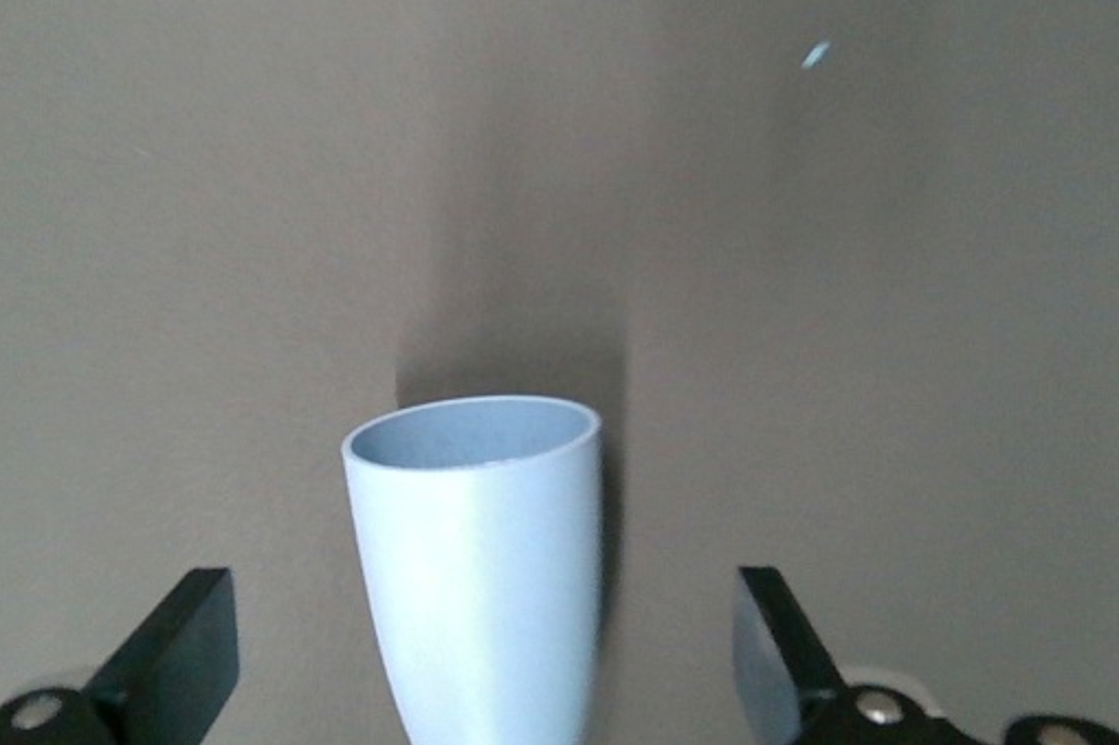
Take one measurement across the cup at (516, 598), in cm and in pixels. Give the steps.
True size ≈ 7.2 cm
Endpoints: (368, 598), (599, 598)
Size in the image = 599 - 368 = 231 px
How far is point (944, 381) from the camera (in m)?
0.305
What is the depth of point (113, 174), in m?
0.292
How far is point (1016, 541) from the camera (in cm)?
30.6
